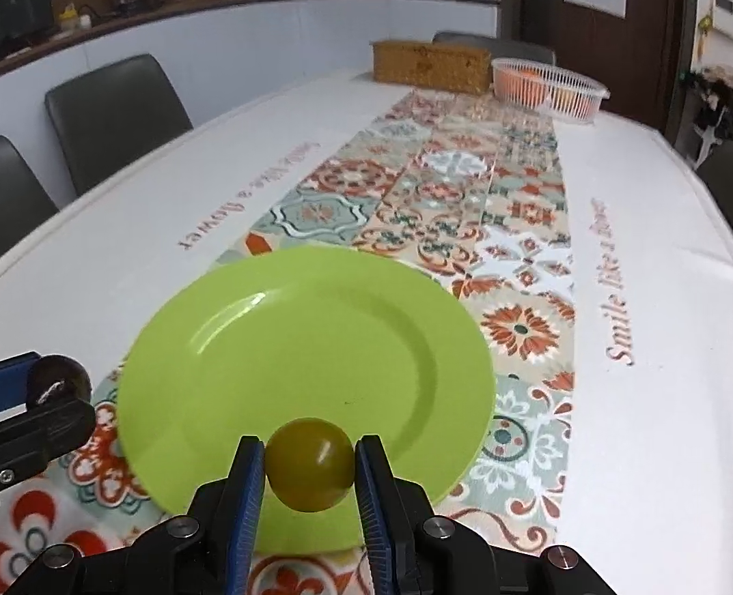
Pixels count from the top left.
Tell me: pixel (569,424) or pixel (0,85), which is nearer the camera? Answer: Pixel (569,424).
I need to know which of pixel (470,360) and pixel (225,124) is farther from the camera. Answer: Pixel (225,124).
Between pixel (532,241) and pixel (464,291), which is at greater depth? Answer: Pixel (532,241).
I'm checking: pixel (317,574) further than 0.12 metres from the camera? True or false? Answer: True.
